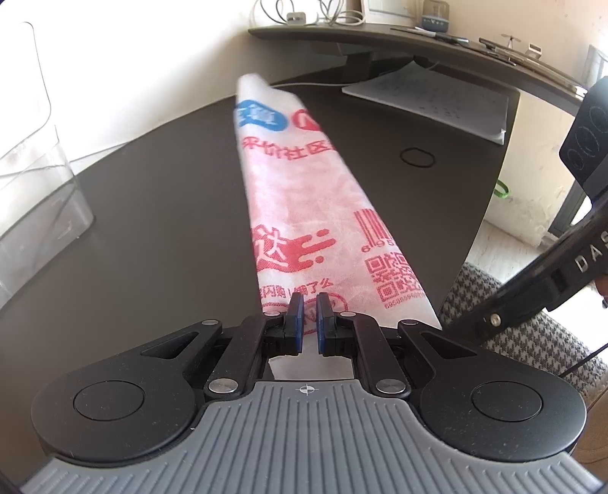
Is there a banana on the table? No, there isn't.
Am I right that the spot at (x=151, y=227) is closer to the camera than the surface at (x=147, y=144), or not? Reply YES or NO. YES
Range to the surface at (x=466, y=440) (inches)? 1.6
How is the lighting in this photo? The scene is brightly lit, with the pale wall looking especially bright.
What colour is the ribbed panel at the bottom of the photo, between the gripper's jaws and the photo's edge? The ribbed panel is grey.
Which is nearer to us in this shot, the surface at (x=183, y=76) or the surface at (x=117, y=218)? surface at (x=117, y=218)
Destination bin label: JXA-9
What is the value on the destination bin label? JXA-9
